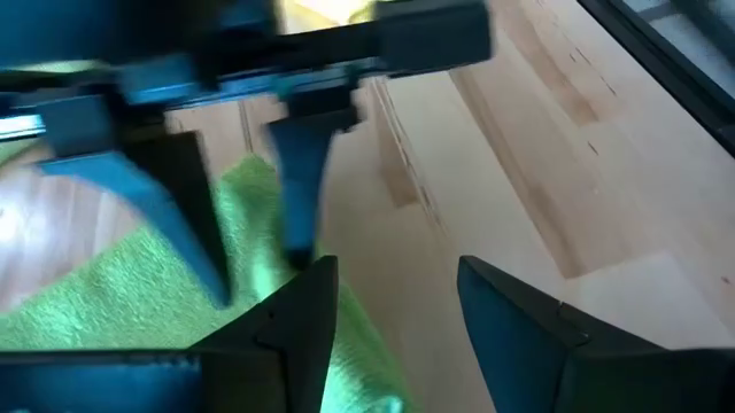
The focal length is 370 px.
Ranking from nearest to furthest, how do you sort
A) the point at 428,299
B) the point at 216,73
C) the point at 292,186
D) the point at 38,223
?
the point at 216,73, the point at 292,186, the point at 428,299, the point at 38,223

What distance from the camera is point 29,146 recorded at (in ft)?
0.82

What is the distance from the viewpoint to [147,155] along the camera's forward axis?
12.3cm

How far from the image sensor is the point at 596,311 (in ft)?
0.47

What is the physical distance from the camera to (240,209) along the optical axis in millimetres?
188

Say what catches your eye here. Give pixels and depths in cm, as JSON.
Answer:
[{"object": "pale wooden plank table", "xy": [504, 161], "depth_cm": 18.4}]

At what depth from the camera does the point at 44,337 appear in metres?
0.18

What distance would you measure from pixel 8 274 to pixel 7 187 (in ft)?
0.23

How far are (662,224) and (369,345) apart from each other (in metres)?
0.13

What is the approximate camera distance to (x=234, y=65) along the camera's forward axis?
110 millimetres

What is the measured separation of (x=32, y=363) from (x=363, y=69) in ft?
0.34

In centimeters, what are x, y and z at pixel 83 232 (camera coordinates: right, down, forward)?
(-16.2, 1.3, 20.8)

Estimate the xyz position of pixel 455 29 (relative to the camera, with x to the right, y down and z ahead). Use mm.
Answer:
(25, -54, 109)

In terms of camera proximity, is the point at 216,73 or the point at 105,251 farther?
the point at 105,251

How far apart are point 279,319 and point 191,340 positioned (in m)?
0.12

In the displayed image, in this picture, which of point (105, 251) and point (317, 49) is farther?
point (105, 251)

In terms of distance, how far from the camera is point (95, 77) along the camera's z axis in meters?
0.10

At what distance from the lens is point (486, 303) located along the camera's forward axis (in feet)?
0.28
